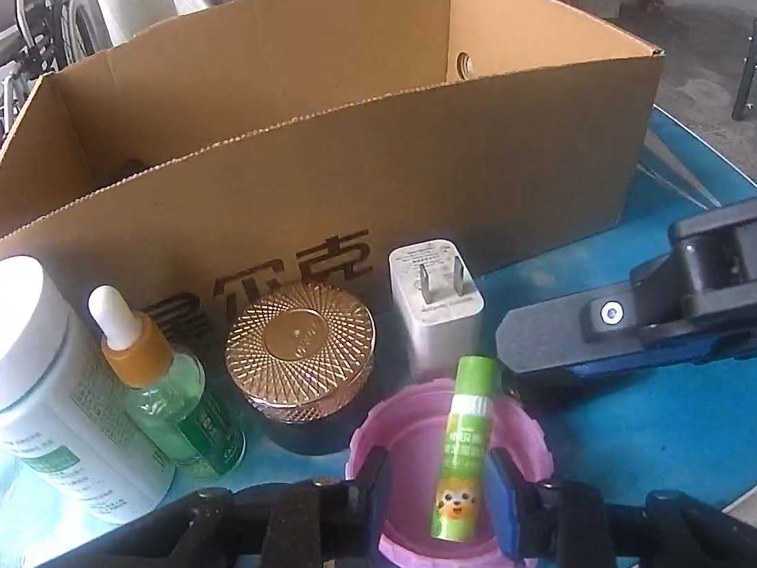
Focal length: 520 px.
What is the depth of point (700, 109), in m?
1.404
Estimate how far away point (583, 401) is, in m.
0.220
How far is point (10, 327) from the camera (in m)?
0.110
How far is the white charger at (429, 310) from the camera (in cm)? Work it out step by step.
Physical size ≈ 3.1 cm
Endpoints: (401, 318), (482, 297)
Size in pixels = √((482 - 401)² + (318 - 297)²) = 84 px
Depth = focal length · physical size / size in pixels = 520 · 3.1 / 84 = 19.2 cm
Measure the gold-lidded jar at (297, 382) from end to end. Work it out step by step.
Physical size ≈ 6.6 cm
Endpoints: (291, 449), (306, 283)
Size in pixels = √((306 - 291)² + (449 - 283)²) = 167 px
